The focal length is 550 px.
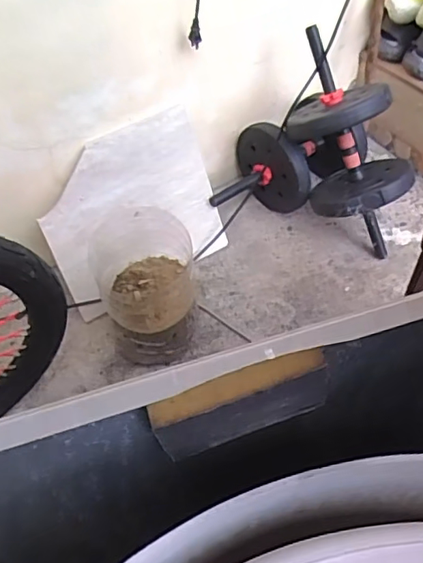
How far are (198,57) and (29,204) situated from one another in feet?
1.384

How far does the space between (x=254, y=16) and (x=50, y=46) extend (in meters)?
0.422

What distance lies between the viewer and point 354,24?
4.049 feet

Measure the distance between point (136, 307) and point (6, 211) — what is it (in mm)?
318

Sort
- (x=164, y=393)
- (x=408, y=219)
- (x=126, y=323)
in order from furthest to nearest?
(x=408, y=219) > (x=126, y=323) > (x=164, y=393)

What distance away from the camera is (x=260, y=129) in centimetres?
115.5

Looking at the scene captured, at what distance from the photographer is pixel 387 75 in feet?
4.058

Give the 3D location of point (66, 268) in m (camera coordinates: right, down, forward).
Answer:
(-0.282, -0.025, 1.057)

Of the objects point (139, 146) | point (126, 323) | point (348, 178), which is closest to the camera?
point (126, 323)

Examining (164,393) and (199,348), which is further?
(199,348)

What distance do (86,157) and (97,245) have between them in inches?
6.52

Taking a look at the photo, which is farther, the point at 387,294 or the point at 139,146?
the point at 387,294

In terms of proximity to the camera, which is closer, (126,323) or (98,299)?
(126,323)

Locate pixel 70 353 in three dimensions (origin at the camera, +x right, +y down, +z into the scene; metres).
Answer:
(-0.277, 0.141, 1.079)

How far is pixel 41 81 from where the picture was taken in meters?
0.865

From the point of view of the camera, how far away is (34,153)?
94.5 centimetres

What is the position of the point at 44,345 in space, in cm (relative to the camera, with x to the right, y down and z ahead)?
(-28.1, 10.8, 91.8)

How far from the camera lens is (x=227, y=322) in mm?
1114

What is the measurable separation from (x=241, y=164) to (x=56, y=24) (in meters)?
0.554

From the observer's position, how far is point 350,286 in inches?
46.18

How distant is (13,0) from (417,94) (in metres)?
0.937

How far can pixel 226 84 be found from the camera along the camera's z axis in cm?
111.3

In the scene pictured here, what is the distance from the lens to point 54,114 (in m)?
0.924
